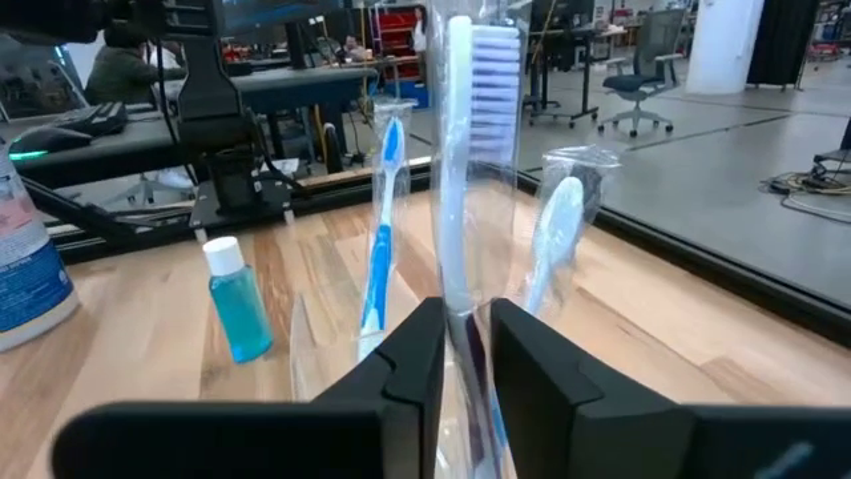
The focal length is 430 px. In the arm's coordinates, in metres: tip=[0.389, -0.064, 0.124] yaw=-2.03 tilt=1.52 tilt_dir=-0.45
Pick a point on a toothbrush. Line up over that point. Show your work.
Toothbrush: pixel (374, 321)
Spot straight below the gripper: (466, 313)
Error right in the image ~ -0.046 m
Error up in the image ~ 0.108 m
Image right, in the arm's axes = (cos(yaw), sin(yaw)) = (cos(-2.03), sin(-2.03)) = (-0.443, -0.896)
Image up, in the arm's axes = (-sin(yaw), cos(yaw)) = (0.896, -0.443)
Move = error right * image right + error up * image up = -0.046 * (-0.443, -0.896) + 0.108 * (0.896, -0.443) = (0.117, -0.007) m
New position = tip + move = (0.389, -0.064) + (0.117, -0.007) = (0.506, -0.071) m
Distance to move = sqrt(0.117**2 + (-0.007)**2) = 0.117 m
Lined up before moving (within 0.02 m)? 0.117 >= 0.02, so no
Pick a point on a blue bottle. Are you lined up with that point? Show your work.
Blue bottle: pixel (234, 292)
Spot straight below the gripper: (466, 313)
Error right in the image ~ -0.153 m
Error up in the image ~ 0.167 m
Image right, in the arm's axes = (cos(yaw), sin(yaw)) = (cos(-2.03), sin(-2.03)) = (-0.443, -0.896)
Image up, in the arm's axes = (-sin(yaw), cos(yaw)) = (0.896, -0.443)
Move = error right * image right + error up * image up = -0.153 * (-0.443, -0.896) + 0.167 * (0.896, -0.443) = (0.217, 0.063) m
New position = tip + move = (0.389, -0.064) + (0.217, 0.063) = (0.606, -0.001) m
Distance to move = sqrt(0.217**2 + 0.063**2) = 0.226 m
Lined up (within 0.02 m)? 0.226 >= 0.02, so no
